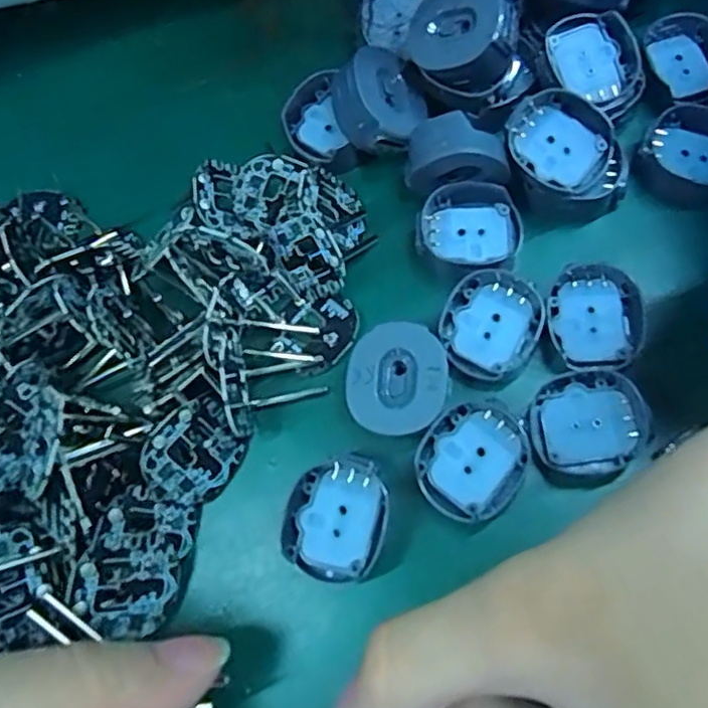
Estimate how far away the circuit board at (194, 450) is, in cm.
16.4
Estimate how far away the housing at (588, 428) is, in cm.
16.4
